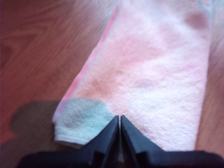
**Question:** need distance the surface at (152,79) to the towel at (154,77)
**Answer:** around 0.3cm

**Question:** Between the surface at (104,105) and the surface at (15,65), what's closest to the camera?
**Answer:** the surface at (104,105)

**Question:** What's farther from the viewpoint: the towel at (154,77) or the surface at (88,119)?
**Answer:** the towel at (154,77)

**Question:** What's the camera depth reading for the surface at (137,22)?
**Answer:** around 18.5cm

